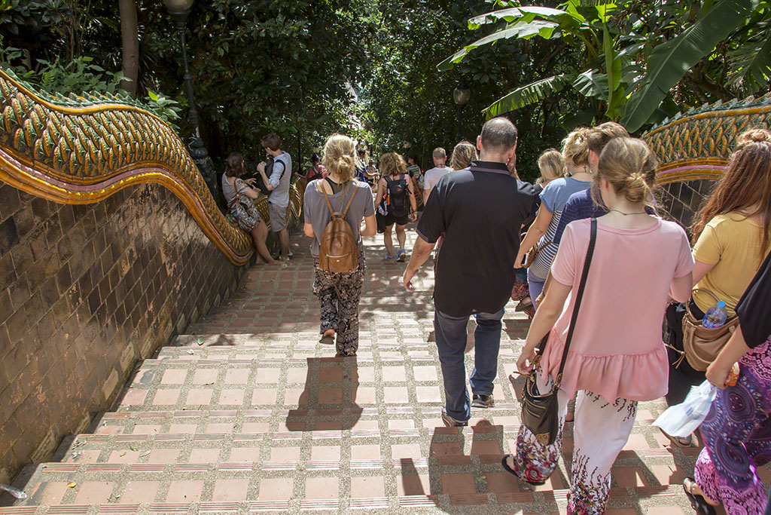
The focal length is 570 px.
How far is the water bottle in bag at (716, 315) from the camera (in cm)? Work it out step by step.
Edge pixels: (718, 301), (718, 328)
Actual size ~ 12.2 cm
Apparent size = 328 - 301 = 27 px
Depth = focal length * actual size / apparent size = 570 * 12.2 / 27 = 257.6 cm
